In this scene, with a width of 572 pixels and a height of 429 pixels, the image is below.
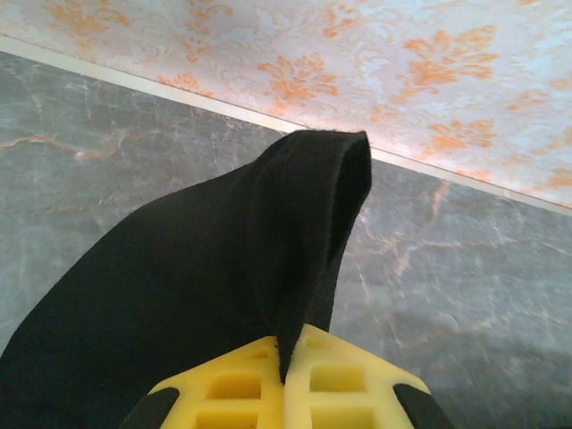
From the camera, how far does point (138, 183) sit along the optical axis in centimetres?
22.6

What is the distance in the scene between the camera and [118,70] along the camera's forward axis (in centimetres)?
24.7

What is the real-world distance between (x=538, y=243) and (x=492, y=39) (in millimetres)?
243

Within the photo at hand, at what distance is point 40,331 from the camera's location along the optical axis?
164mm

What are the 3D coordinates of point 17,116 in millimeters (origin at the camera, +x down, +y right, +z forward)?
(-60, -159, 210)

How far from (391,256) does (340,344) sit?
218 mm

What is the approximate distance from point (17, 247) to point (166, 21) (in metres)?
0.156

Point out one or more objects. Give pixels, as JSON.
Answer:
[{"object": "t-shirt", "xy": [206, 277]}]

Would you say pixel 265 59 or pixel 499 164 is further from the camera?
pixel 499 164

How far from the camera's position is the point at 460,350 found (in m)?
0.287

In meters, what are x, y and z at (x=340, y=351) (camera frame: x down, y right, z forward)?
(0.029, 0.012, 0.074)

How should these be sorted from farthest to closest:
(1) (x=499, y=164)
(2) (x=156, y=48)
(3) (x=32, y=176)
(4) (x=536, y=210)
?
(4) (x=536, y=210), (1) (x=499, y=164), (2) (x=156, y=48), (3) (x=32, y=176)

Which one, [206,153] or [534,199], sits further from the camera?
[534,199]

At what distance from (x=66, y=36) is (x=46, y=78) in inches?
1.20

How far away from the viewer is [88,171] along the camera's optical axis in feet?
0.714

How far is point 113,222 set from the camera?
21.7 cm

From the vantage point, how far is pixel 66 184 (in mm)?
212

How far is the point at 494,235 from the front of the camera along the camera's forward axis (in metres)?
0.326
